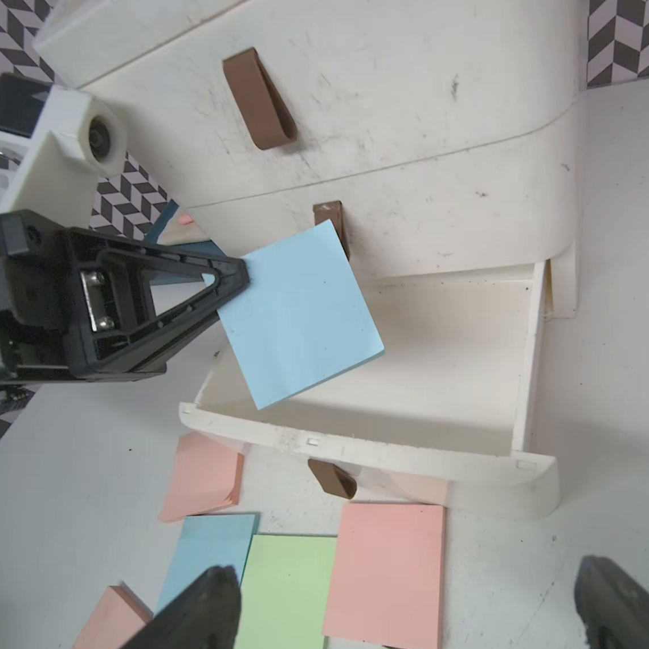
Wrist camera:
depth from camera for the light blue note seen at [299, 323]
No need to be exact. 21 centimetres
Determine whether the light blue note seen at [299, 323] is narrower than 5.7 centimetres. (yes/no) no
